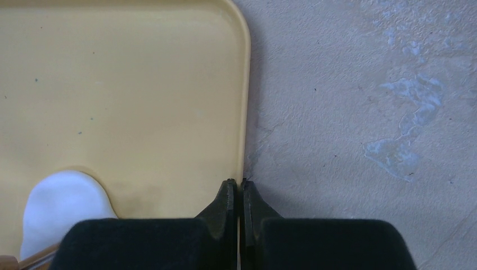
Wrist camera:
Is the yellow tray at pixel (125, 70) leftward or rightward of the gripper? left
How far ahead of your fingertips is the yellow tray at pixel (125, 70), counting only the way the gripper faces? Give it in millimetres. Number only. 61
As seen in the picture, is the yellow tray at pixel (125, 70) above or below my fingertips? above
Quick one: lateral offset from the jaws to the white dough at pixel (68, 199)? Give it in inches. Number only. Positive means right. -4.9
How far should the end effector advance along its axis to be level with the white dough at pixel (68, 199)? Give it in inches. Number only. 0.2
